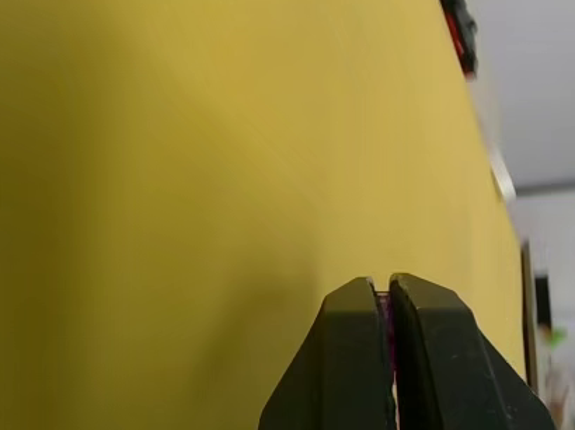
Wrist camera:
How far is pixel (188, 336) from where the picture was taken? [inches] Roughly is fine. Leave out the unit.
4
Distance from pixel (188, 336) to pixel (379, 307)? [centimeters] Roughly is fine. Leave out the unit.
3
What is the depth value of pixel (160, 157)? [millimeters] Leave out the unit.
95
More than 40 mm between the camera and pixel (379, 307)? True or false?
true
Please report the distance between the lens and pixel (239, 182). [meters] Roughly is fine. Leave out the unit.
0.12
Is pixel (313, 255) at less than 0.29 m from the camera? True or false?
true
